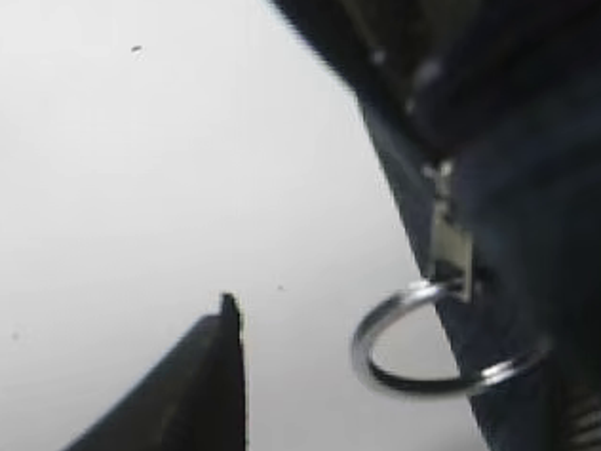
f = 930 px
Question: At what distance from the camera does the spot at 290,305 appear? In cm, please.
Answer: 20.8 centimeters

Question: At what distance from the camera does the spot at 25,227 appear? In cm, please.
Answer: 23.9 centimeters

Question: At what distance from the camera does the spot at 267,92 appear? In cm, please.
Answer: 24.2 centimeters

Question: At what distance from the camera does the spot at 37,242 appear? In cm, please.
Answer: 23.6 centimeters

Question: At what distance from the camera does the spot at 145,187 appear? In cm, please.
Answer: 23.6 centimeters

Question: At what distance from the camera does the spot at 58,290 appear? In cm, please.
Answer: 22.6 centimeters

